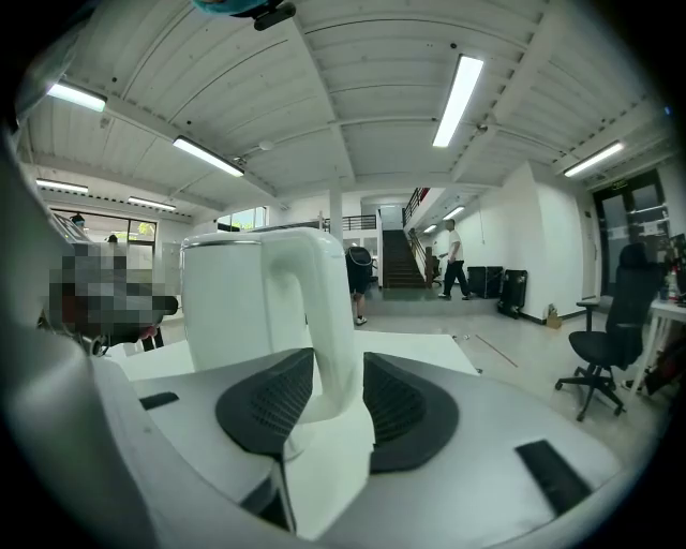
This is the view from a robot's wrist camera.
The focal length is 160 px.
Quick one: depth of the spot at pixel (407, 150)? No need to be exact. 2.0 meters, roughly.
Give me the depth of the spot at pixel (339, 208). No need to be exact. 3.0 meters from the camera.
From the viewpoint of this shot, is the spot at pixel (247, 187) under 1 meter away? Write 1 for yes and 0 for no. 0
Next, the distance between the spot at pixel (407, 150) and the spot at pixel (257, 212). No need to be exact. My estimate is 4.4 meters.
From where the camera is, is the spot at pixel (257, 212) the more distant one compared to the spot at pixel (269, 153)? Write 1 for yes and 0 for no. 1
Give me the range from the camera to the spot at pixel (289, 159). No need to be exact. Somewhere near 2.2 meters.
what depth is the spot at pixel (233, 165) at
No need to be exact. Estimated at 1.8 meters.
